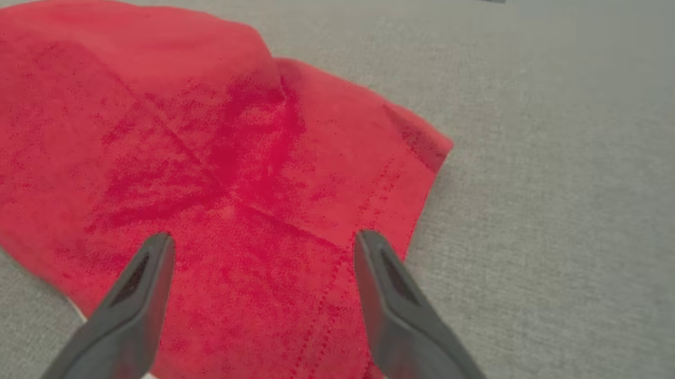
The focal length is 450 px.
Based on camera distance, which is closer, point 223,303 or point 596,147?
point 223,303

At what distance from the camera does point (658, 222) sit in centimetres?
18.8

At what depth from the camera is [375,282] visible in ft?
0.299

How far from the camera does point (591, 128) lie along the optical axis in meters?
0.230

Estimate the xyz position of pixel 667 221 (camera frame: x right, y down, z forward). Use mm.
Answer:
(123, 12, 190)

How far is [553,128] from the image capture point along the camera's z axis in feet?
0.747

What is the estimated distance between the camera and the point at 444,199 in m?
0.189

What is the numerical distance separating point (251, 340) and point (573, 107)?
198 mm

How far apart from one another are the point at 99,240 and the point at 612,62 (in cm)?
29.0

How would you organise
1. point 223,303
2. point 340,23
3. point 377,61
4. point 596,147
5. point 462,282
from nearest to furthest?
point 223,303 → point 462,282 → point 596,147 → point 377,61 → point 340,23

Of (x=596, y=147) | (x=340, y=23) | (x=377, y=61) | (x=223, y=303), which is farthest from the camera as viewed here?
(x=340, y=23)

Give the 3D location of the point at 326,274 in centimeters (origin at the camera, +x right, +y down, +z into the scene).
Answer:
(-0.4, 2.8, 14.7)

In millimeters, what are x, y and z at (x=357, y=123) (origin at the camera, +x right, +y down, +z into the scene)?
(7, -25, 175)

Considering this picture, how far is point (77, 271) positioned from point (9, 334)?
38 mm

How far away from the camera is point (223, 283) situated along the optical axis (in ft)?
0.468

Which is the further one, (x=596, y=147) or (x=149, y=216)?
(x=596, y=147)

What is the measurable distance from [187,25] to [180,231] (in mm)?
93

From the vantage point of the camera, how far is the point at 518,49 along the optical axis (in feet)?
0.951

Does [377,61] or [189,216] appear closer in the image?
[189,216]

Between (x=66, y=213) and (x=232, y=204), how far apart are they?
57 millimetres

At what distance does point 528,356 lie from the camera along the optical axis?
146 mm

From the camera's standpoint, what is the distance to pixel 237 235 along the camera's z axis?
0.503ft

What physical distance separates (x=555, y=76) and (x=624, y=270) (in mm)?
132
